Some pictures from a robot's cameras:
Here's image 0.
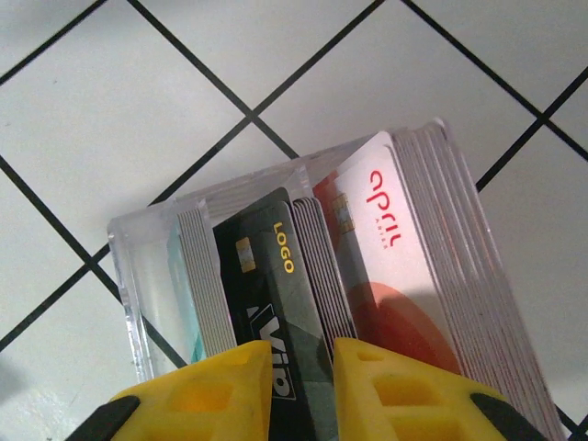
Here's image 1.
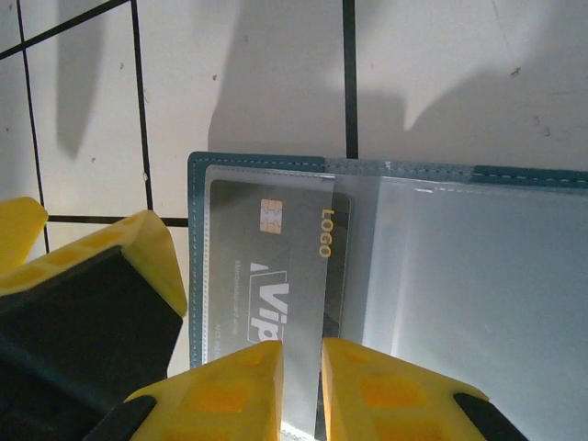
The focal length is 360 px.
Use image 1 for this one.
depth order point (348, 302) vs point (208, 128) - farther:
point (208, 128)
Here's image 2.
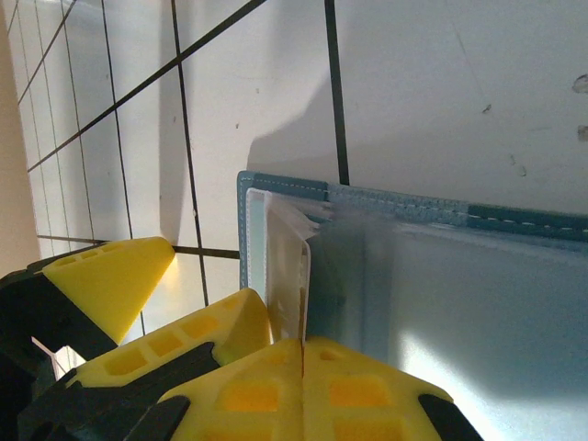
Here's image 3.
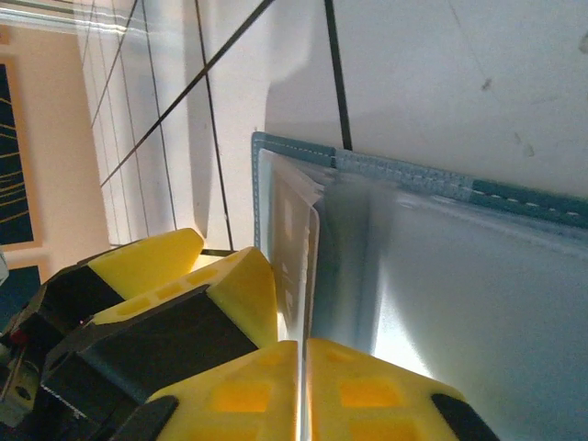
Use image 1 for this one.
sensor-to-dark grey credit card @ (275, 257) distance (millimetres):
130
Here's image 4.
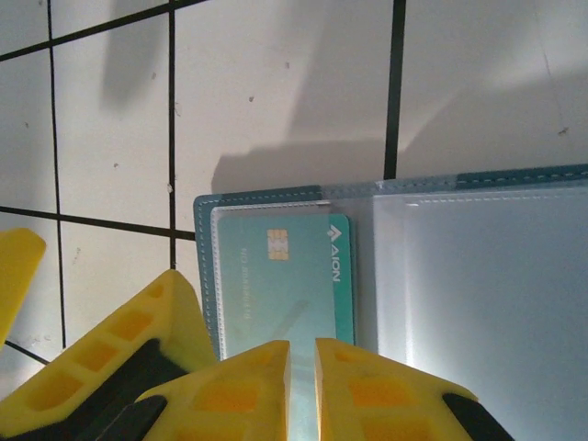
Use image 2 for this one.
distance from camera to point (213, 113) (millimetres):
168
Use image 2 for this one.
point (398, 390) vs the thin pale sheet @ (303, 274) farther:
thin pale sheet @ (303, 274)
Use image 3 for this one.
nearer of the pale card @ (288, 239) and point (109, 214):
pale card @ (288, 239)
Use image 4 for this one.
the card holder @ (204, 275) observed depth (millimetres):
159
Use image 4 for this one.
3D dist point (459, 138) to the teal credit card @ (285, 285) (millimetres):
77
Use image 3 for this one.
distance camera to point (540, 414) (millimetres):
76
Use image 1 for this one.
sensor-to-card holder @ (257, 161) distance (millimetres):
131
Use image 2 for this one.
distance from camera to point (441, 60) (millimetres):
91
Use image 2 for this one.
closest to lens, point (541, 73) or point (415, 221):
point (541, 73)
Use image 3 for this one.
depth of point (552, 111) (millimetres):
67
